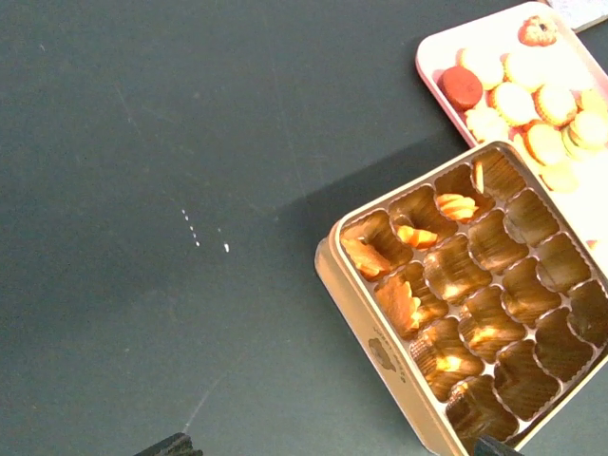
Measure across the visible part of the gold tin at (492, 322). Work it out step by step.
Real size ≈ 17.9 cm
Edge pixels: (405, 185), (552, 415)
Size in the image = √((552 − 405)² + (415 − 185)²) = 273 px
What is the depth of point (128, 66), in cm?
32.4
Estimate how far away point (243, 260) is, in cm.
30.1
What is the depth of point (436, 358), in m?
0.310
